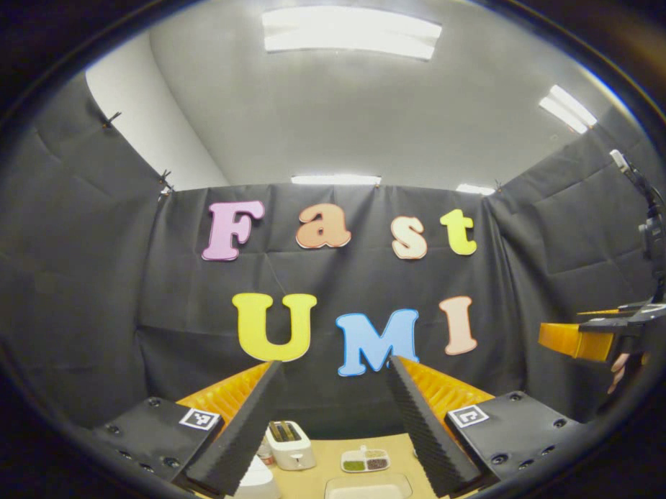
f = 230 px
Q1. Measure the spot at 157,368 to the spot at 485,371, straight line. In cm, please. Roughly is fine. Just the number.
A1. 148

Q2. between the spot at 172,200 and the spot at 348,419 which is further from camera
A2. spot at 172,200

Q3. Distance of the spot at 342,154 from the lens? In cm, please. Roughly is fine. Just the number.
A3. 274

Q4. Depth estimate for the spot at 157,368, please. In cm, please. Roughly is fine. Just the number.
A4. 70

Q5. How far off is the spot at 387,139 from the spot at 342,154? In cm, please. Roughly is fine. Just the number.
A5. 63

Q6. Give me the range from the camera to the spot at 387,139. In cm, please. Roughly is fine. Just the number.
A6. 243

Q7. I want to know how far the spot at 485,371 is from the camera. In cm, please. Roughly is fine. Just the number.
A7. 66

